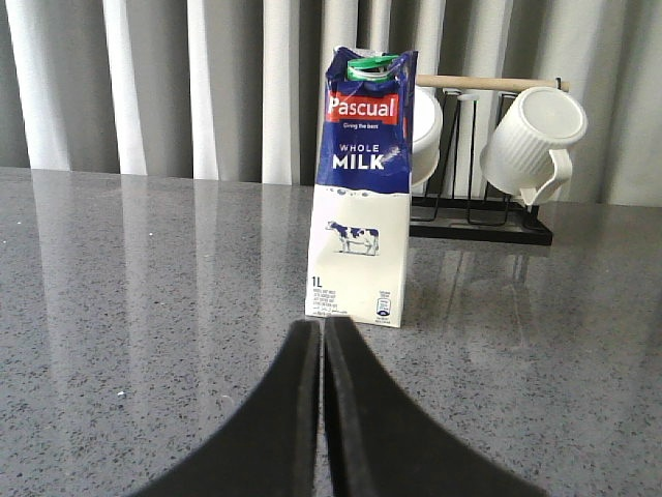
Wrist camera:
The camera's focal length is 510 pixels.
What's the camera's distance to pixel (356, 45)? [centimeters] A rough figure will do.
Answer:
72 cm
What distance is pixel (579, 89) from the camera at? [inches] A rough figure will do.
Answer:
28 in
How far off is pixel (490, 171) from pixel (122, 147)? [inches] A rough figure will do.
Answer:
22 in
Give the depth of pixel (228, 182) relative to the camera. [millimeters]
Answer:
776 mm
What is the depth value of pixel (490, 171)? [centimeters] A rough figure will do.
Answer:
57 cm
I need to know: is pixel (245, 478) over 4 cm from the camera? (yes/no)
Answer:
yes
